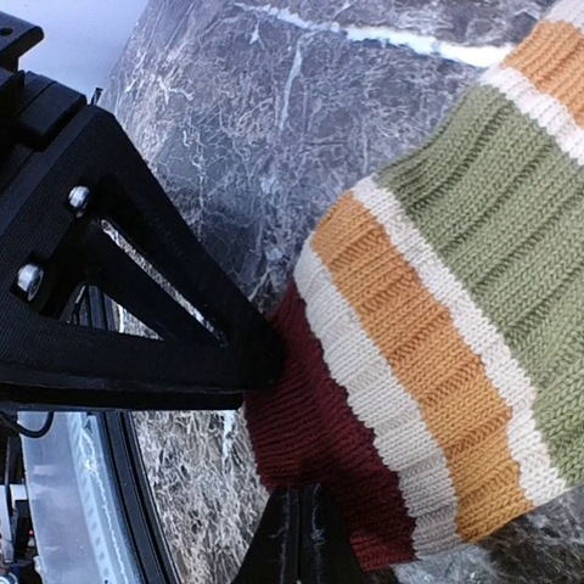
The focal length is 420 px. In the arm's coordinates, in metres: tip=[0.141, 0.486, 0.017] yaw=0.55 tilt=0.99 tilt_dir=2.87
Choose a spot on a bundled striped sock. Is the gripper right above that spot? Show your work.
Bundled striped sock: at (488, 316)
Going straight down, the gripper lands at: (319, 499)
Error right in the picture ≈ 0.047 m
Error up in the picture ≈ 0.042 m
Picture right, in the arm's axes = (cos(yaw), sin(yaw)) = (cos(0.55), sin(0.55)) = (0.853, 0.523)
Picture up, in the arm's axes = (-sin(yaw), cos(yaw)) = (-0.523, 0.853)
Move = error right × picture right + error up × picture up = 0.047 × (0.853, 0.523) + 0.042 × (-0.523, 0.853) = (0.018, 0.060) m
Goal = tip + move = (0.141, 0.486) + (0.018, 0.060) = (0.159, 0.546) m
Distance to move = √(0.018² + 0.060²) = 0.063 m
Lined up (within 0.02 m)? 0.063 ≥ 0.02, so no
